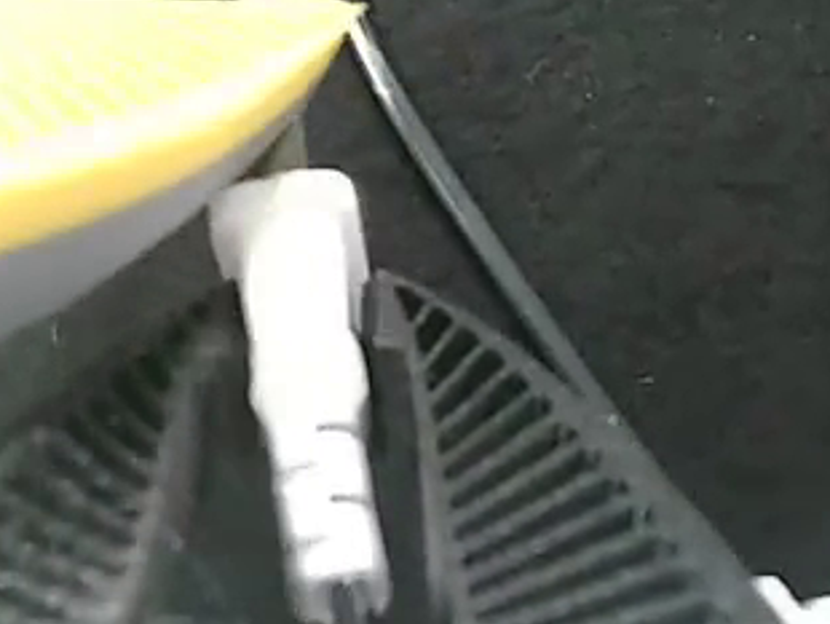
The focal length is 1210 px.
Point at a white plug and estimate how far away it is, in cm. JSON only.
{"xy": [293, 250], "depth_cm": 12.1}
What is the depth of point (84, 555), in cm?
8.9
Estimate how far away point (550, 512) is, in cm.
9.3
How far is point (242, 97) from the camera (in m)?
0.101
